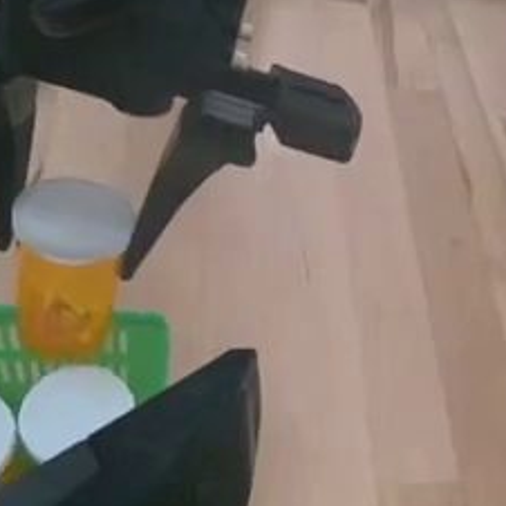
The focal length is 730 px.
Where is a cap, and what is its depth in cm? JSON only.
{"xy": [72, 213], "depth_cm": 27.9}
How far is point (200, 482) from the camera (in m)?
0.086
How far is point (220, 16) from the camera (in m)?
0.195
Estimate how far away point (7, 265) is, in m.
0.406
